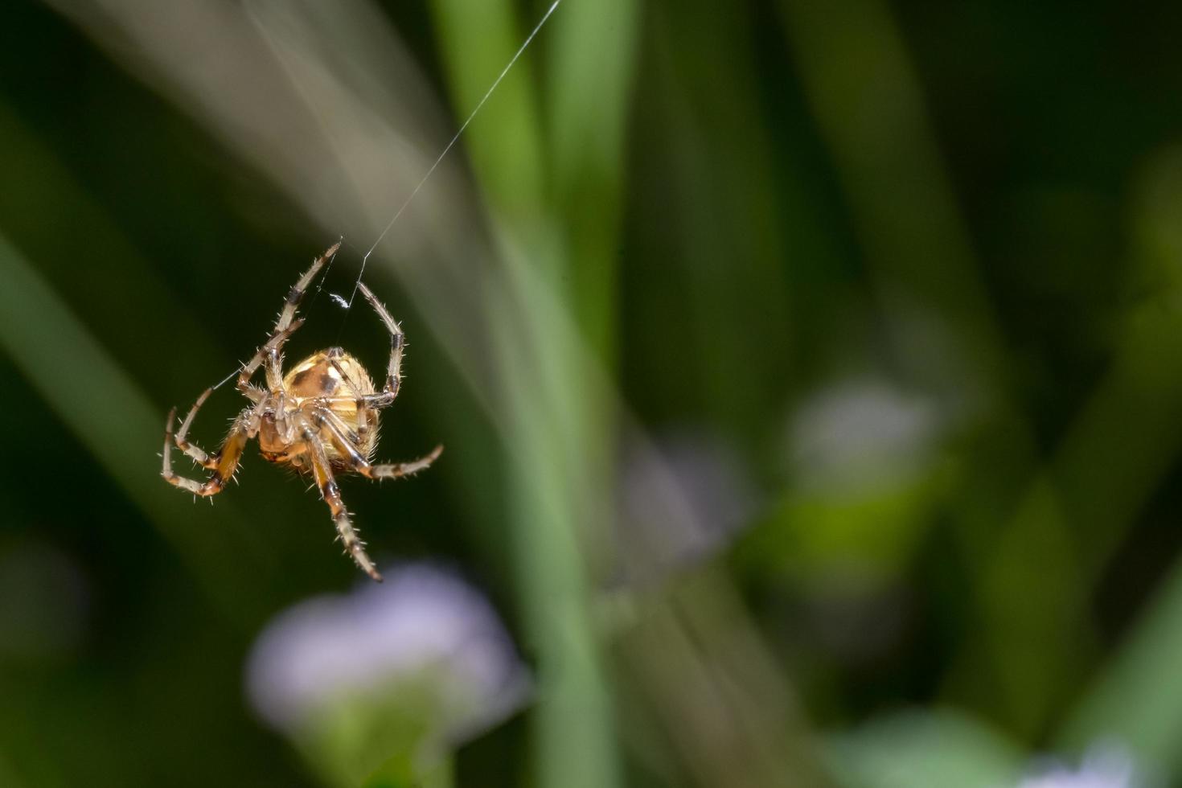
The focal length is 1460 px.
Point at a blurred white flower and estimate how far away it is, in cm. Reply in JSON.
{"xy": [389, 657], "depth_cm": 8.2}
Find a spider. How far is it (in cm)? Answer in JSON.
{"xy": [305, 417], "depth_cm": 9.6}
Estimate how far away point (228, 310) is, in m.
0.104
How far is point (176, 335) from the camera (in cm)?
10.4
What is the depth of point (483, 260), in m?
0.097
